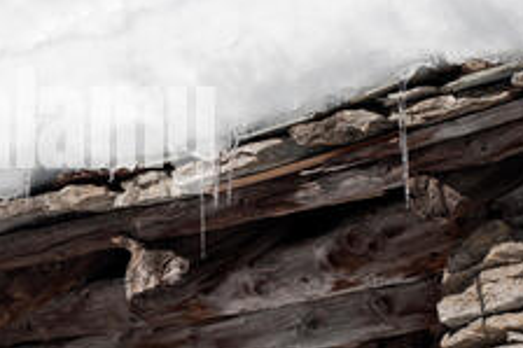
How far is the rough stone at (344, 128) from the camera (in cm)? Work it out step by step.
Edge pixels: (295, 142), (383, 115)
Actual size: about 23.7 cm
Size in the image = sqrt((383 - 295)^2 + (142 - 115)^2) = 92 px
Focal length: about 1290 px
Depth = focal length * actual size / size in the image = 1290 * 23.7 / 92 = 332.3 cm
